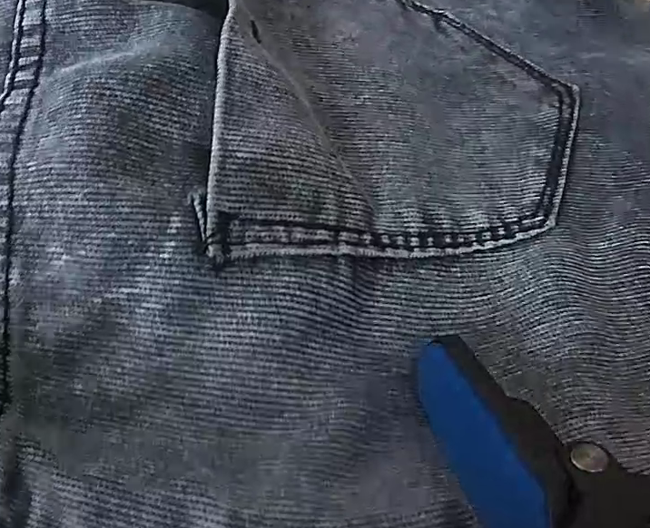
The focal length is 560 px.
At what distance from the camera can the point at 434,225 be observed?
136 millimetres

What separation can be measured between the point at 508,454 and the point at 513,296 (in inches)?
2.26

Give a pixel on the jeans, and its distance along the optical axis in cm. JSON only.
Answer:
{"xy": [199, 180], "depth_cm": 11.0}

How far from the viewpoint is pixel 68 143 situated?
0.105m

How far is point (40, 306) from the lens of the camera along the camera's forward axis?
0.100 m

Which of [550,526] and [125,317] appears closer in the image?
[550,526]

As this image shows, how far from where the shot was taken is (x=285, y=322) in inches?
4.33

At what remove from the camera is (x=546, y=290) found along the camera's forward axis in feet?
0.439

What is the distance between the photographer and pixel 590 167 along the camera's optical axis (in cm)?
15.7

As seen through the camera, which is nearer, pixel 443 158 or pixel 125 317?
pixel 125 317

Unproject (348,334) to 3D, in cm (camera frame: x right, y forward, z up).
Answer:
(0.5, 11.5, -1.5)

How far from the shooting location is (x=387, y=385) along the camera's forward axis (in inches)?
4.40

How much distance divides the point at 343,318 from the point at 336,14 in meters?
0.097

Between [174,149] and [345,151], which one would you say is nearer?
[174,149]

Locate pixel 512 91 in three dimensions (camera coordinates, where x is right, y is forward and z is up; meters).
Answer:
(0.063, 0.167, 0.053)

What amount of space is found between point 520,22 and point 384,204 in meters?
0.114

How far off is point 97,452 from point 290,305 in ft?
0.155

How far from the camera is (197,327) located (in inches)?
4.13
